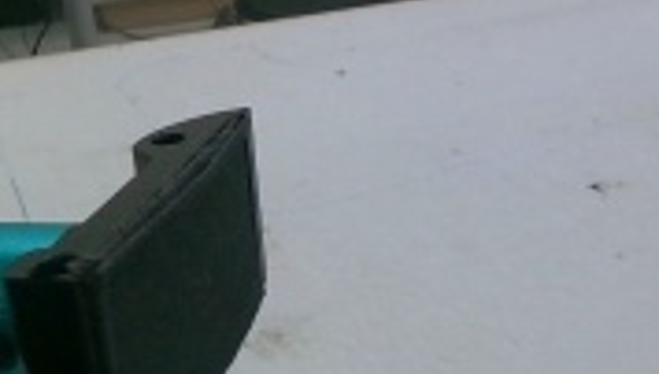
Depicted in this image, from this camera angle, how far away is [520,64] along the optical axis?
389mm

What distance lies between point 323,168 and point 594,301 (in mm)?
119

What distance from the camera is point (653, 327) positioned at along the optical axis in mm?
205

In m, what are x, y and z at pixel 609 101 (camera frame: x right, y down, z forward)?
(0.123, -0.037, 0.339)

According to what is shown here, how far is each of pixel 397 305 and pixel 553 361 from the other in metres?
0.046

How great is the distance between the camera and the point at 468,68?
38.6cm

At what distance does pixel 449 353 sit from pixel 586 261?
0.058 metres

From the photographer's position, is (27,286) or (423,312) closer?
(27,286)

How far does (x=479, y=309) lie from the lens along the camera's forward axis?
0.219 metres

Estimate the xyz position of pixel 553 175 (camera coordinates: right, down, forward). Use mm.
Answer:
(81, -4, 283)

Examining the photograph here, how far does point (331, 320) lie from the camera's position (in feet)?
0.727

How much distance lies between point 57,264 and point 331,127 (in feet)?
0.870

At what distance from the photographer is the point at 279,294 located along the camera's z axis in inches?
9.21

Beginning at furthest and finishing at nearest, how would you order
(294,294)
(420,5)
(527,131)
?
(420,5) → (527,131) → (294,294)

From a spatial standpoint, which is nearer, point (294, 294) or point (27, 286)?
point (27, 286)

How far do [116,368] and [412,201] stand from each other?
208mm

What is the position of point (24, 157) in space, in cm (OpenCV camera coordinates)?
(-11.0, -1.2, 32.6)

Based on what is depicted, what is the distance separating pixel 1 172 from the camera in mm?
314

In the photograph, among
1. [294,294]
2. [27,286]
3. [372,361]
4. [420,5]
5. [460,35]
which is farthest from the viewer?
[420,5]

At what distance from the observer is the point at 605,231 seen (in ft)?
0.816

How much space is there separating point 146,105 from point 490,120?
14.8cm

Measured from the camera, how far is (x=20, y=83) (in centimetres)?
39.7

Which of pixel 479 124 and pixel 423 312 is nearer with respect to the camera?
pixel 423 312
